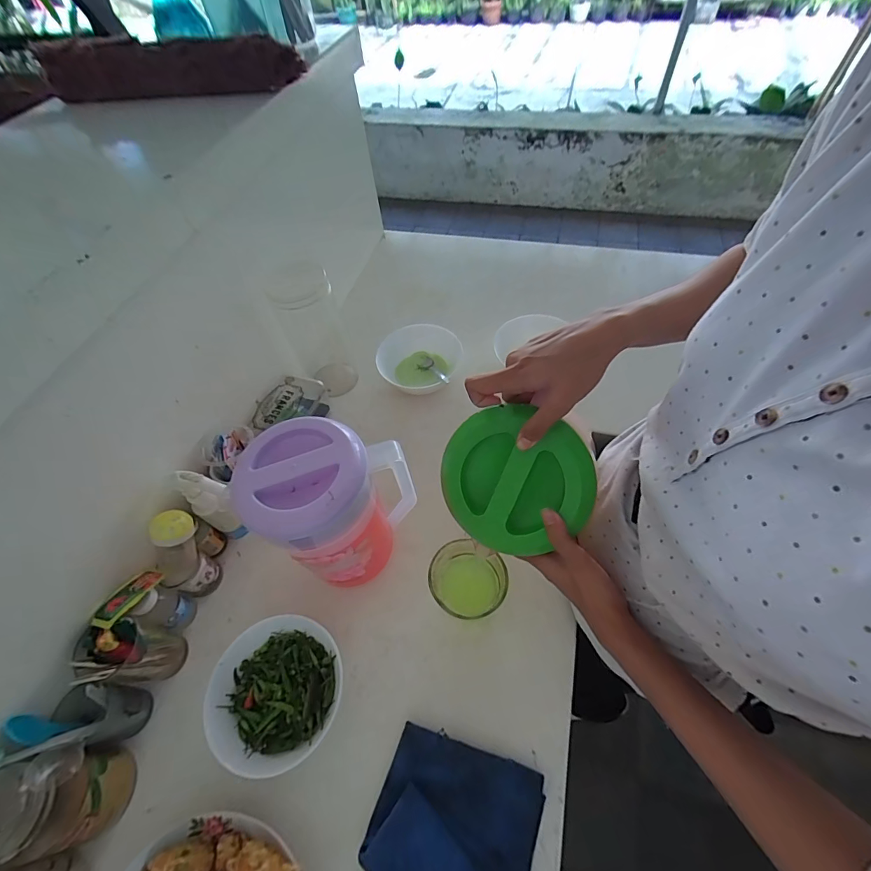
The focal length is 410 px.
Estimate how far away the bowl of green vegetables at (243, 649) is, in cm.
45.6
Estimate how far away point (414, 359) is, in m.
0.696
